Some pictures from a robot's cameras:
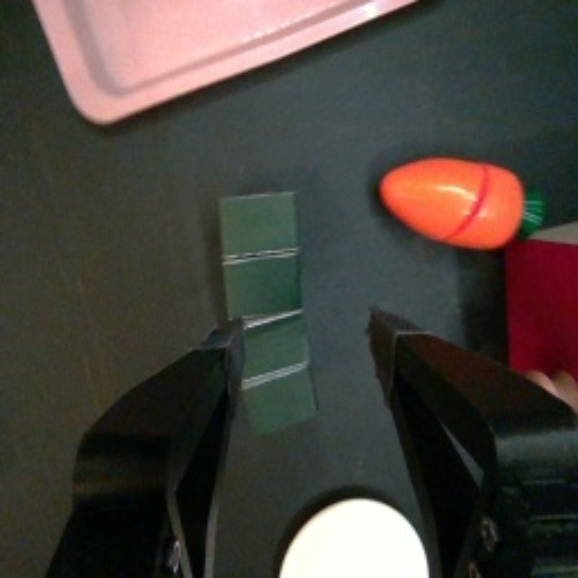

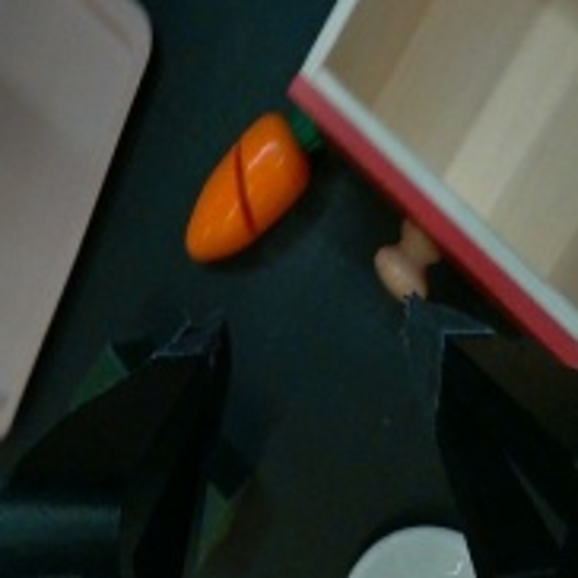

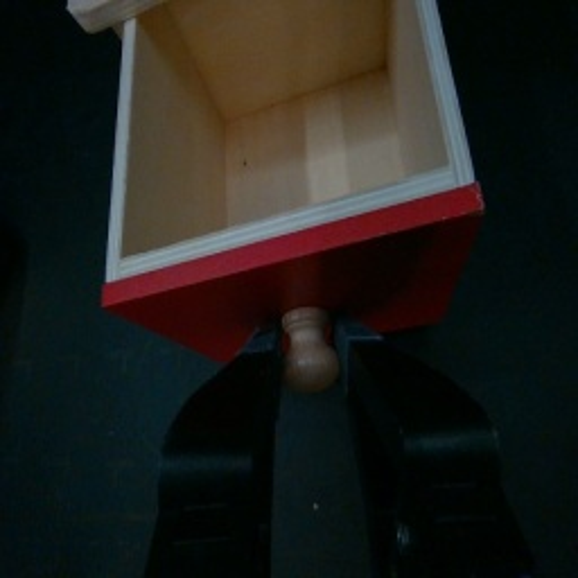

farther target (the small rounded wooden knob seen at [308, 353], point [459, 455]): The small rounded wooden knob seen at [308, 353].
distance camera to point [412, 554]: 7.0 centimetres.
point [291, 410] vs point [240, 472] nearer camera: Point [240, 472].
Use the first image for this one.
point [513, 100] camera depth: 18.8 centimetres.
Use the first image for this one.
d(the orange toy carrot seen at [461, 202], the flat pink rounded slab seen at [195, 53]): 13.7 centimetres.
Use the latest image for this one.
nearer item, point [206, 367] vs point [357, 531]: Point [357, 531].
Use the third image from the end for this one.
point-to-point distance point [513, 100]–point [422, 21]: 6.0 centimetres.
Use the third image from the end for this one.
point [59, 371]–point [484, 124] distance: 24.6 centimetres.
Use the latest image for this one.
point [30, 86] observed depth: 31.0 centimetres.
